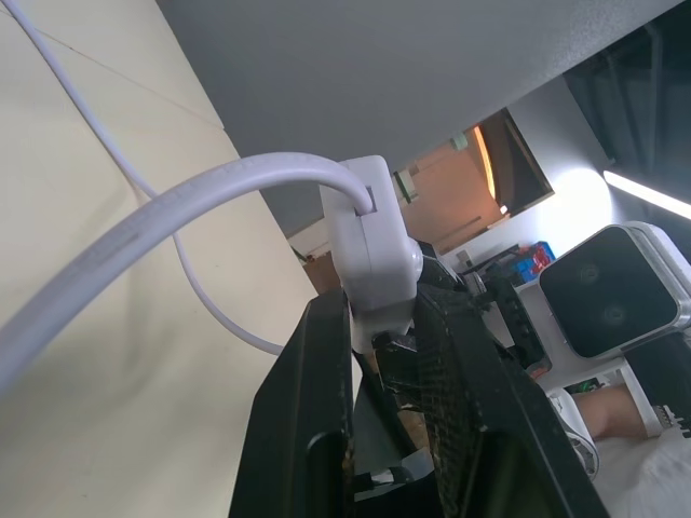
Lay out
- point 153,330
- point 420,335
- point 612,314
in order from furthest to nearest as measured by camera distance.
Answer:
point 153,330
point 612,314
point 420,335

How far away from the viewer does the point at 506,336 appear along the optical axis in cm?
16.9

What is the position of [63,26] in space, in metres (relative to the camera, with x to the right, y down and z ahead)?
(-0.202, -0.168, 0.300)

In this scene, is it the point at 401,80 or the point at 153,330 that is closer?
the point at 153,330

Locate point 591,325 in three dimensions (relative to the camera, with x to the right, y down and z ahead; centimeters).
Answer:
(9.1, 2.4, 15.6)

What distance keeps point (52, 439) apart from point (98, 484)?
2.5 cm

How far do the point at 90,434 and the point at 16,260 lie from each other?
79 mm

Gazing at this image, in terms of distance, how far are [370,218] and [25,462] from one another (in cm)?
15.0

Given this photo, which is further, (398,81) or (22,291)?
(398,81)

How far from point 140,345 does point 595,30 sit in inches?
32.30

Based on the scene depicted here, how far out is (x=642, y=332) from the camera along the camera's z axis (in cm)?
14.2

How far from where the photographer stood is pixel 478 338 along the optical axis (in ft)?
0.238

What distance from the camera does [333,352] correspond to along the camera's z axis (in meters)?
0.071

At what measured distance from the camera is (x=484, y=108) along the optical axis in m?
0.729

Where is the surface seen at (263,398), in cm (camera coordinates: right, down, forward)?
(-1.3, 2.2, 6.8)

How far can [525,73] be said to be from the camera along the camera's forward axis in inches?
27.95

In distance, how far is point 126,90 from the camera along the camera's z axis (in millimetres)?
346

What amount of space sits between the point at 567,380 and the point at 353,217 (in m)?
0.126

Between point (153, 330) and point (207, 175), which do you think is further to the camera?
point (153, 330)

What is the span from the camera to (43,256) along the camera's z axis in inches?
7.49

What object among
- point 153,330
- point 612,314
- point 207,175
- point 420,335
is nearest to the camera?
point 207,175

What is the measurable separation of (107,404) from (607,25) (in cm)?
86.7

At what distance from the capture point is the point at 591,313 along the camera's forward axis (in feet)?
0.512
